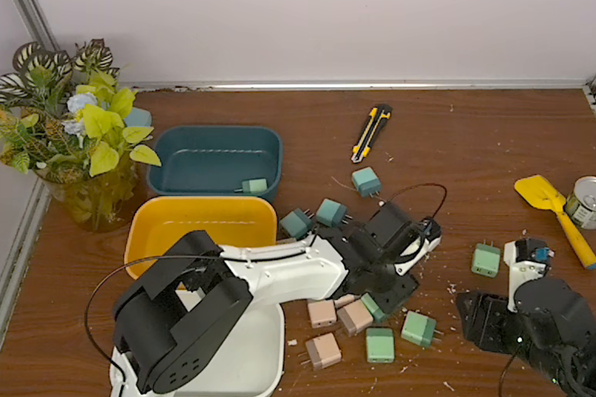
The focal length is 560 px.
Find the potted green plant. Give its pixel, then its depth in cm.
(63, 121), 87.0 cm
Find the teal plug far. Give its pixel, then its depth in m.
(366, 181), 1.044 m
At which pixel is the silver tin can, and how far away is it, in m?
(593, 198), 0.975 m
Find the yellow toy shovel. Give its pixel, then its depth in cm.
(533, 190), 104.8 cm
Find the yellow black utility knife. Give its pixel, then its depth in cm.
(378, 114), 115.9 cm
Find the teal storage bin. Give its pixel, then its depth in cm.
(186, 159), 110.0 cm
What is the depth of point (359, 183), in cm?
104.5
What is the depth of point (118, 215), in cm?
102.0
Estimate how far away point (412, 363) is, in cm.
85.5
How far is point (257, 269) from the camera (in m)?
0.554
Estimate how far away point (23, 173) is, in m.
0.831
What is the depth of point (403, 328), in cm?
86.7
